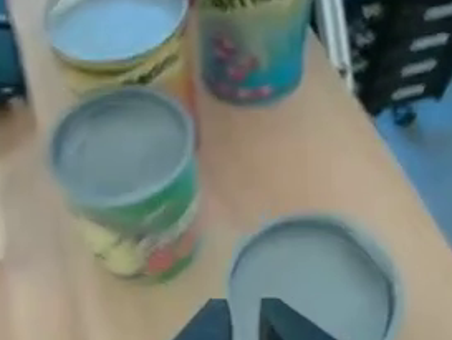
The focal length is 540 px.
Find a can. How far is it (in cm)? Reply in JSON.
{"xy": [125, 136], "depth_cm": 23.9}
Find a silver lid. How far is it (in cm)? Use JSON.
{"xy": [116, 4], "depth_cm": 25.7}
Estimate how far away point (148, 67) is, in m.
0.248
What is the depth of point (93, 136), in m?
0.241
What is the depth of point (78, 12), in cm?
25.6
